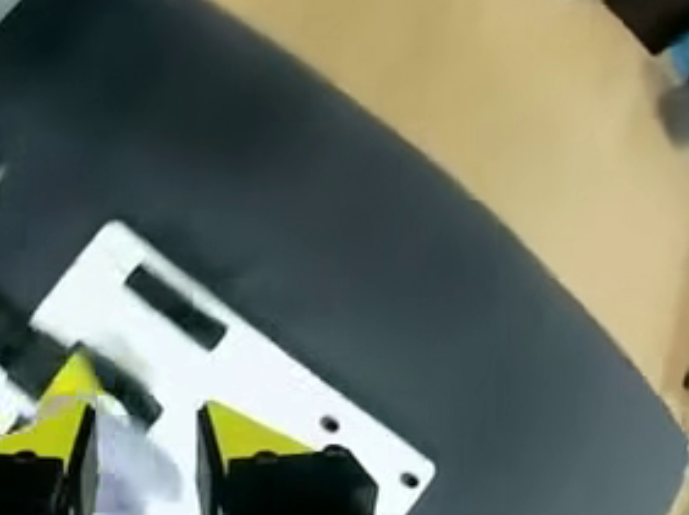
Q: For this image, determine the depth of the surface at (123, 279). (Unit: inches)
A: 12.1 inches
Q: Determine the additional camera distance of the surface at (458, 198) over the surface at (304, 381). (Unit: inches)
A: 2.6 inches
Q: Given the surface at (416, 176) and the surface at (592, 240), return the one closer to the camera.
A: the surface at (416, 176)
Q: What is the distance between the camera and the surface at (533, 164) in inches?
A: 55.9 inches
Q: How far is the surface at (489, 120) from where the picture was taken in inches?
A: 54.6 inches
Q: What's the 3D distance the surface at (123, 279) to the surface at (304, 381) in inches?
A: 5.4 inches
